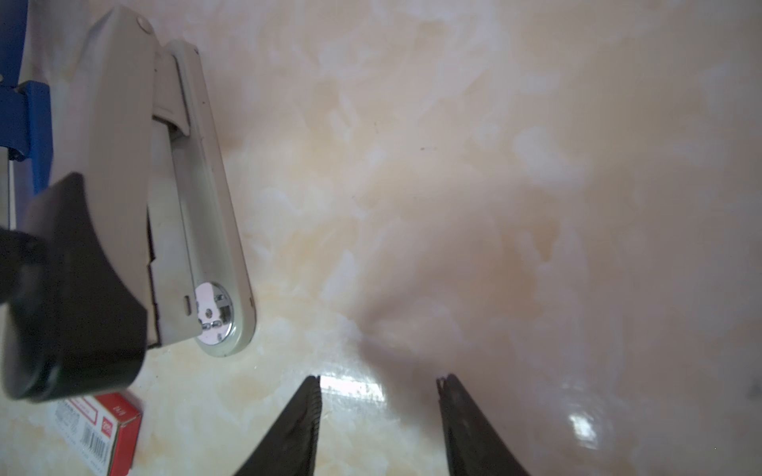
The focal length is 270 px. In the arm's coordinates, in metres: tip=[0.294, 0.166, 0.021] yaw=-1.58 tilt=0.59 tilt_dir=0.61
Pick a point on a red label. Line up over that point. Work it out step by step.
Red label: pixel (107, 425)
Spot straight below the gripper: (389, 371)
Gap right in the image ~ -0.169 m
Gap up in the image ~ -0.052 m
Image right, in the arm's axes = (cos(yaw), sin(yaw)) = (cos(-1.58), sin(-1.58)) = (-0.009, -1.000)
Image up, in the arm's axes = (-sin(yaw), cos(yaw)) = (1.000, -0.009)
Move = gap right * image right + gap up * image up = -0.169 * (-0.009, -1.000) + (-0.052) * (1.000, -0.009) = (-0.050, 0.169) m
Target = tip + move = (0.294, 0.166) + (-0.050, 0.169) = (0.244, 0.335) m
Distance to move = sqrt((-0.050)**2 + 0.169**2) = 0.176 m
Lined up before the move (within 0.02 m)? 0.176 >= 0.02, so no
